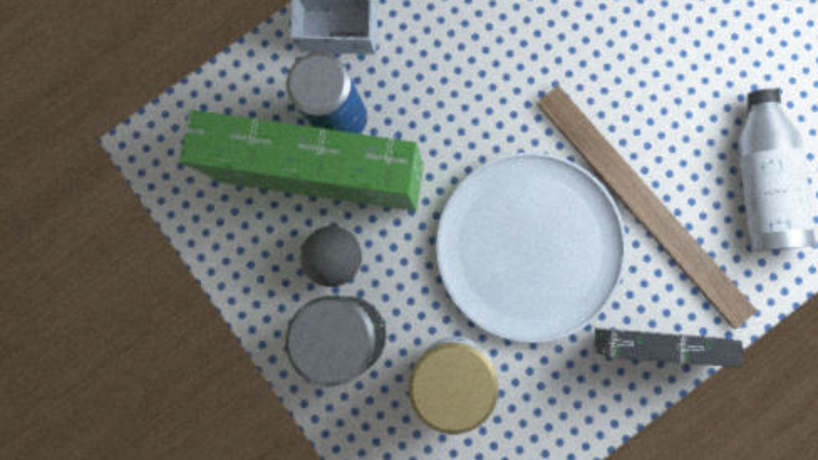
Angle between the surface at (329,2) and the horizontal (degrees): 88
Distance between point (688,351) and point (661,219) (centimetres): 13.6
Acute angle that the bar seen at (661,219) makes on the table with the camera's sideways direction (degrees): 50
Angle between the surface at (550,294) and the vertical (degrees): 90
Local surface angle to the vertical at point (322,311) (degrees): 89
